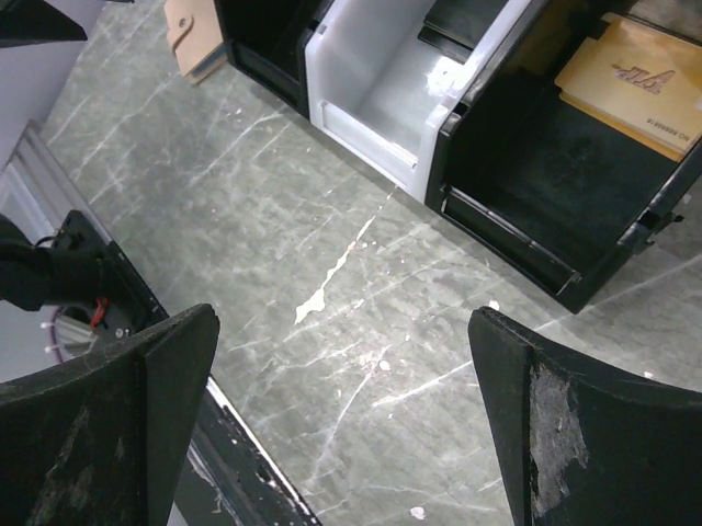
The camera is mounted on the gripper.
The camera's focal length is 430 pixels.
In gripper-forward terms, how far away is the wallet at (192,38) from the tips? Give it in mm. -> In the gripper's forward direction, the gap from the tips to the wallet at (192,38) measures 378 millimeters.
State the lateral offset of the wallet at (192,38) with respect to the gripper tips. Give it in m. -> The lateral move that lines the hand up with the wallet at (192,38) is 0.172 meters left.
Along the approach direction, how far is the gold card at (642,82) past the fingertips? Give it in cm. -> The forward distance from the fingertips along the gripper's pointing direction to the gold card at (642,82) is 17.1 centimeters.
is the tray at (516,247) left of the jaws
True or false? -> False.
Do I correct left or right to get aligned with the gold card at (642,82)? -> To reach the gold card at (642,82), the hand has to go right.
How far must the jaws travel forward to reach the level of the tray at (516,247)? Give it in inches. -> Along the gripper's pointing direction, the tray at (516,247) lies ahead of the fingertips by 3.6 inches.
